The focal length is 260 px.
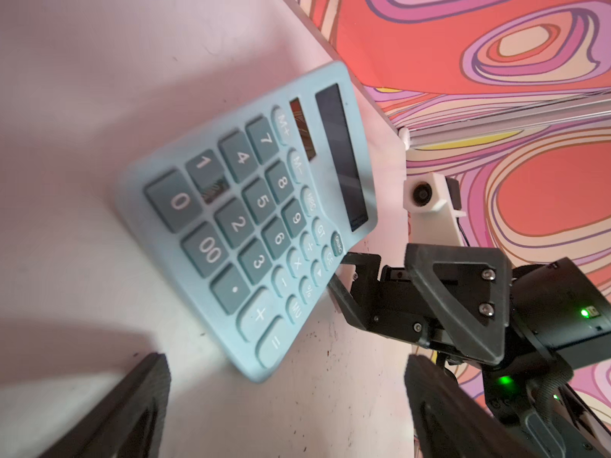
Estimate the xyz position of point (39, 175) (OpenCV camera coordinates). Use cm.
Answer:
(-7.4, -1.4, 6.9)

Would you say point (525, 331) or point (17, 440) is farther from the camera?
point (525, 331)

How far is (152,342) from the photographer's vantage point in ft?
0.320

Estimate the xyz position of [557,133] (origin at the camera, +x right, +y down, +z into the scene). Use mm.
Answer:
(497, -177, 515)

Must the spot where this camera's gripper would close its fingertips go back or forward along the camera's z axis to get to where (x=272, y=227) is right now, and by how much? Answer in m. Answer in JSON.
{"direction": "forward", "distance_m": 0.026}

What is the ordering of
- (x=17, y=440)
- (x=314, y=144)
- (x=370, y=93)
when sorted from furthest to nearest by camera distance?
(x=370, y=93) > (x=314, y=144) > (x=17, y=440)

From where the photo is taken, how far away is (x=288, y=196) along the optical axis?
12.9 cm

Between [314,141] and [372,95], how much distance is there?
1.091 feet

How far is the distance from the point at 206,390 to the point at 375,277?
17.1 centimetres

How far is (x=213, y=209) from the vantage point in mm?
97

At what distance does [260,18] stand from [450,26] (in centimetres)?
24.4

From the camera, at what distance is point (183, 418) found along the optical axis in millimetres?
109

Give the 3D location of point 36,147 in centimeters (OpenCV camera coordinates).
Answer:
(-7.5, -2.1, 6.9)

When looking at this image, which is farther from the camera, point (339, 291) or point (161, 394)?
point (339, 291)

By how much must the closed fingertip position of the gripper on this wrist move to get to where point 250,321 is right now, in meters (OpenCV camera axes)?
(-0.023, -0.010, 0.019)

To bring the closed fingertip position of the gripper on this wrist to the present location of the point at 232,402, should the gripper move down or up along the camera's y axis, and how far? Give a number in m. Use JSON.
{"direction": "down", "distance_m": 0.035}

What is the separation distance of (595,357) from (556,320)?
0.140 ft

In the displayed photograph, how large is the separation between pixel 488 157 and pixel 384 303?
0.509m

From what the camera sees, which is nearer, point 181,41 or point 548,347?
point 181,41

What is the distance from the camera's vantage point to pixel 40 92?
6.9 cm

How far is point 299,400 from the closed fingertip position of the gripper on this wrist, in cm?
11.6

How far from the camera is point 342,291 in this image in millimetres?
211

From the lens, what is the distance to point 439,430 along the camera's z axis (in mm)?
84

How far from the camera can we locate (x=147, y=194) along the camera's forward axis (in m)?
0.077

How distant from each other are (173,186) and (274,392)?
0.457ft

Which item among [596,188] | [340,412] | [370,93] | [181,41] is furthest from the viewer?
[596,188]

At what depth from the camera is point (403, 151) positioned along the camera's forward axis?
55.0 cm
